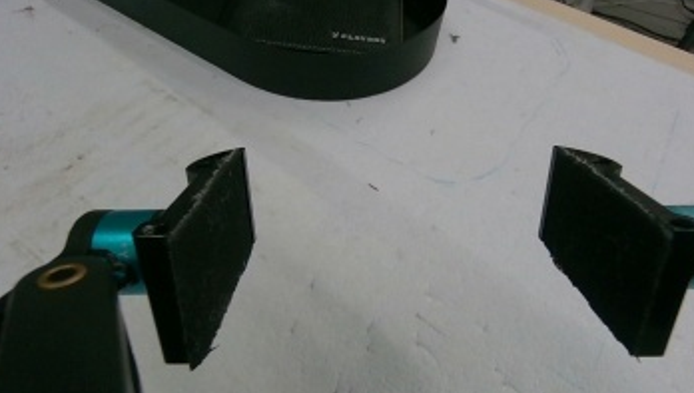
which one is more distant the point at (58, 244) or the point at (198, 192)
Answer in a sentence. My answer is the point at (58, 244).
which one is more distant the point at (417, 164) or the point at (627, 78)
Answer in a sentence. My answer is the point at (627, 78).
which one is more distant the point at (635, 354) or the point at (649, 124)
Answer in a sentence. My answer is the point at (649, 124).
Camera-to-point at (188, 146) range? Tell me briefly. About 214 millimetres.
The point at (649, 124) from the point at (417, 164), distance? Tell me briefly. Roughly 148 millimetres in a straight line.
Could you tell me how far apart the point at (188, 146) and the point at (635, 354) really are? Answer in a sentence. I get 196 millimetres.
